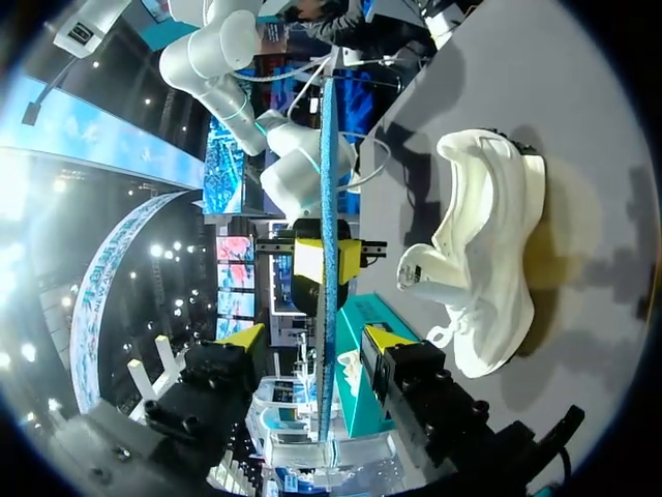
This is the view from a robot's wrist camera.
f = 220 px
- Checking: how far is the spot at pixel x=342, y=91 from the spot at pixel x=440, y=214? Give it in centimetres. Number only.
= 243.3
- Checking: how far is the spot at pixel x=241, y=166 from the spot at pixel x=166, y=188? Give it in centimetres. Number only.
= 368.3
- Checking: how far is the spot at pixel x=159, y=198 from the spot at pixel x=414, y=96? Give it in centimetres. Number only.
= 529.0
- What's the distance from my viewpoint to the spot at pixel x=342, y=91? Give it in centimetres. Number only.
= 206.4
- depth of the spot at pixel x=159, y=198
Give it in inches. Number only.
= 152.1
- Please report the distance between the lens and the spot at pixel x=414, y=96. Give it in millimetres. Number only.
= 397
